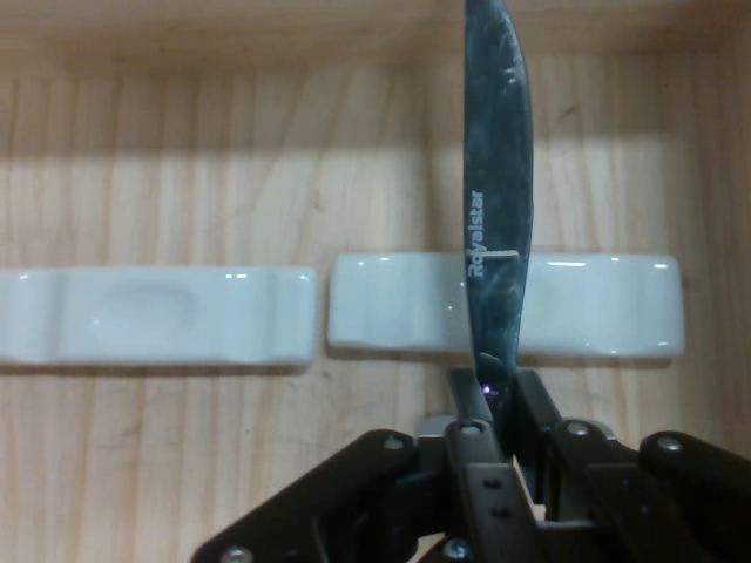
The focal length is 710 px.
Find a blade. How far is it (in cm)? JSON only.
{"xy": [496, 88], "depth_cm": 17.8}
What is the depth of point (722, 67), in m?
0.25
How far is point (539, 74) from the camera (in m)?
0.26
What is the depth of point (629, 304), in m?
0.23
